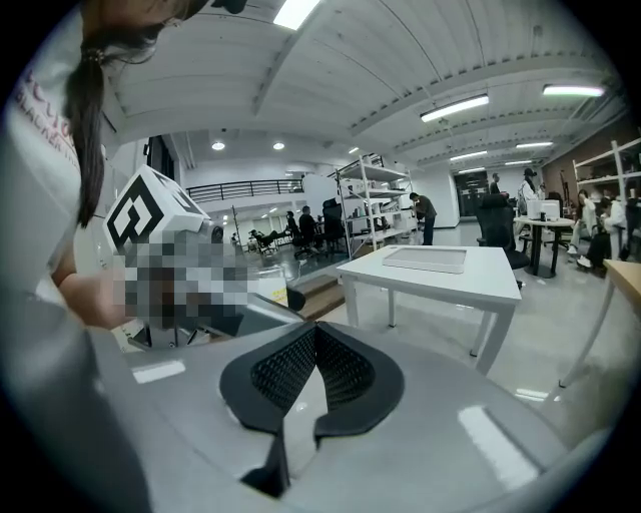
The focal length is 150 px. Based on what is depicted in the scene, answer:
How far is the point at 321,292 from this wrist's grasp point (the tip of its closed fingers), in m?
1.947

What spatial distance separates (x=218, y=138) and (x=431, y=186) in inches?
343.04

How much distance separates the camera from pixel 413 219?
3080 millimetres

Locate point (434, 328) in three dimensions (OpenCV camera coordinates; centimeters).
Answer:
(93.3, 60.9, 100.0)

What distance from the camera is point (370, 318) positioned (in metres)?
1.381

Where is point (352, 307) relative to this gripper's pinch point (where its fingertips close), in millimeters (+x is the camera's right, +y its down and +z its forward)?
(191, 257, 743)

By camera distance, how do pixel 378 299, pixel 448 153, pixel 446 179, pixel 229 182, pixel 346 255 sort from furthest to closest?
pixel 229 182 > pixel 446 179 > pixel 448 153 > pixel 346 255 > pixel 378 299

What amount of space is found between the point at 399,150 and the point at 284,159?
18.735ft

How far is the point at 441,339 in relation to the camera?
873 millimetres

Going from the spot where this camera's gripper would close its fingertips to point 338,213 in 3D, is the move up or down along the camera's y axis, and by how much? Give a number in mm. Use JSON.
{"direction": "up", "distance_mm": 823}

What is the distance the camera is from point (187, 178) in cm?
498.1

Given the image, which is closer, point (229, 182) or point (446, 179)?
point (446, 179)

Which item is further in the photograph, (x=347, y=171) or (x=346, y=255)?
(x=346, y=255)

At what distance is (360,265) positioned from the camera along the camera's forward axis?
30.90 inches

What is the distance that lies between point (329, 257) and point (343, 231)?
0.582 metres

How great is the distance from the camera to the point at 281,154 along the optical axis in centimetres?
662.1

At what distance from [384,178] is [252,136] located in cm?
532.9

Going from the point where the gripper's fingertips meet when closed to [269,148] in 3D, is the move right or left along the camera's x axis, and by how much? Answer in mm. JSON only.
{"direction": "left", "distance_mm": 2336}

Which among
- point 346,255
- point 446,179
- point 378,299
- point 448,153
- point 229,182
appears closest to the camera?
point 378,299

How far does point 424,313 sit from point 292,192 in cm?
794.1

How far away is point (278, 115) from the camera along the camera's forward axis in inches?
66.17

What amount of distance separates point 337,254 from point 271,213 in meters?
5.703

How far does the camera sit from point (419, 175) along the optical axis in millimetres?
5518

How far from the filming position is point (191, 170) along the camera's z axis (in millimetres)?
5023

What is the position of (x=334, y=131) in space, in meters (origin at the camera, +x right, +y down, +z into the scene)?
(0.246, -2.254, 2.333)

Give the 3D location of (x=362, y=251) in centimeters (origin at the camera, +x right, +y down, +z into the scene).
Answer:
(68.9, -3.7, 246.4)

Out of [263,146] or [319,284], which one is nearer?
[319,284]
